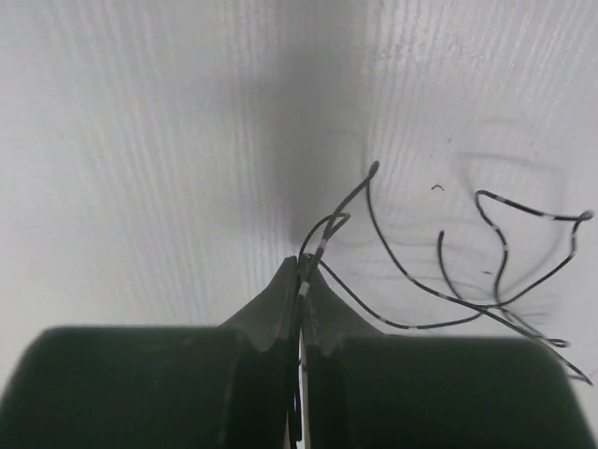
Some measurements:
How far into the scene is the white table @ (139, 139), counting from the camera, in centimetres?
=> 14
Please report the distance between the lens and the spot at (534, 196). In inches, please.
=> 6
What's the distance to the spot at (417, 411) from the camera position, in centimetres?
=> 3
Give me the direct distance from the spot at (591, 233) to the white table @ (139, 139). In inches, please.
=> 8
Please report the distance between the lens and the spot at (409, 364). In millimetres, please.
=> 31
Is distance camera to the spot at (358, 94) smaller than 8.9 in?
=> yes
